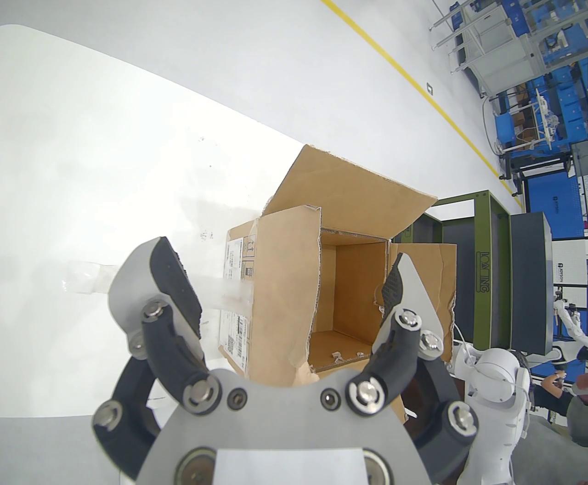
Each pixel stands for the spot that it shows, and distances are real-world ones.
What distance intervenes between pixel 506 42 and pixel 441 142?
174.4 centimetres

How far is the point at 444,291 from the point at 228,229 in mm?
442

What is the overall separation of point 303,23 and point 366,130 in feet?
2.794

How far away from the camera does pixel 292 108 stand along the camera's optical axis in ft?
4.372

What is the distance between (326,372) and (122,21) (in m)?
1.514

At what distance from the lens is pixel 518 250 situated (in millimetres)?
1097

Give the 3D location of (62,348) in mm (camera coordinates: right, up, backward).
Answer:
(-336, -155, -302)

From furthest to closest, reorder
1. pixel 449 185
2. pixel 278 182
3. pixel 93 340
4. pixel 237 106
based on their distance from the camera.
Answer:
pixel 449 185 > pixel 237 106 > pixel 278 182 > pixel 93 340

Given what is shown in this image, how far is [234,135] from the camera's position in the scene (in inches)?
18.39

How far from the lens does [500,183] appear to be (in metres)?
3.807

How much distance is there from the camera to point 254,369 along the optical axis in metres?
0.268

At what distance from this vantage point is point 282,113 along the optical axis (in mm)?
1291

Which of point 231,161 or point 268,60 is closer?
point 231,161

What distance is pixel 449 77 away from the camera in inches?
107.50

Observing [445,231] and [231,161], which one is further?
[445,231]

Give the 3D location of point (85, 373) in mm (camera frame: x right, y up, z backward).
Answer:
(-312, -199, -315)

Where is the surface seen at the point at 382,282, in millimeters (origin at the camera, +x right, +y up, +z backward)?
(205, -79, -468)

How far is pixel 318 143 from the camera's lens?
143.0 centimetres

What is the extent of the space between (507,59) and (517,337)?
4067 mm

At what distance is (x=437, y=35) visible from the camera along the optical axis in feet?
8.669

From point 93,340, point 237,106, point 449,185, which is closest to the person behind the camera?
point 93,340

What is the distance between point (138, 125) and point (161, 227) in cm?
18.3

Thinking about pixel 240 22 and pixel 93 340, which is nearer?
pixel 93 340
